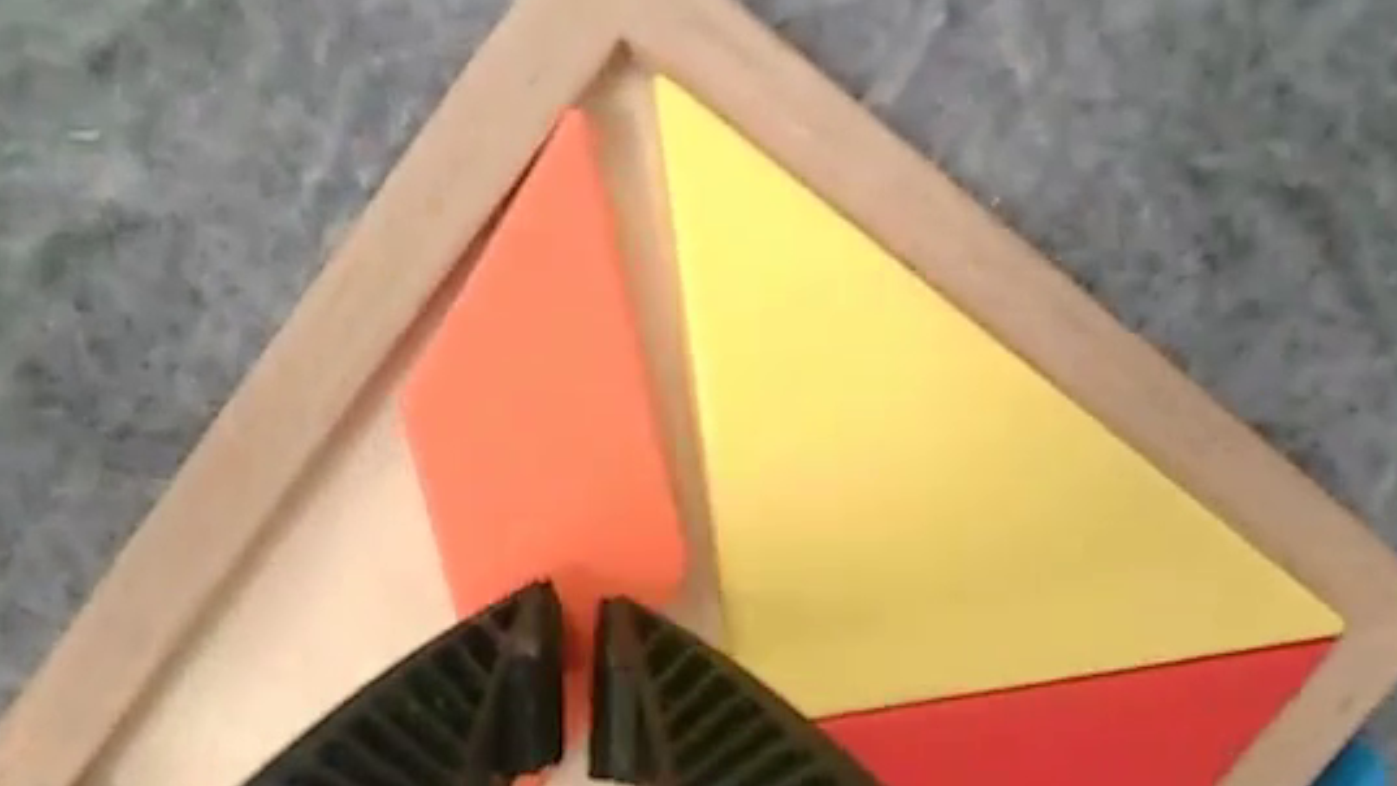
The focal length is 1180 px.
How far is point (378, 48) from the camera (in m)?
0.12
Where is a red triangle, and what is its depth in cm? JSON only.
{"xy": [1078, 776], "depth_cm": 13.9}
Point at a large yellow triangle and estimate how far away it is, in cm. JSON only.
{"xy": [896, 464], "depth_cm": 13.2}
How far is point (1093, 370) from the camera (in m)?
0.13
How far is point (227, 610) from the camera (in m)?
0.14
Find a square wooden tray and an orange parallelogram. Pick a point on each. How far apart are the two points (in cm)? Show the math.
Square wooden tray: at (300, 425), depth ≈ 13.0 cm
Orange parallelogram: at (542, 438), depth ≈ 13.1 cm
Offset across the image ≈ 2.7 cm
Depth offset = 13.1 - 13.0 = 0.1 cm
Distance = √(offset across the image² + depth offset²) = √(2.7² + 0.1²) = 2.7 cm
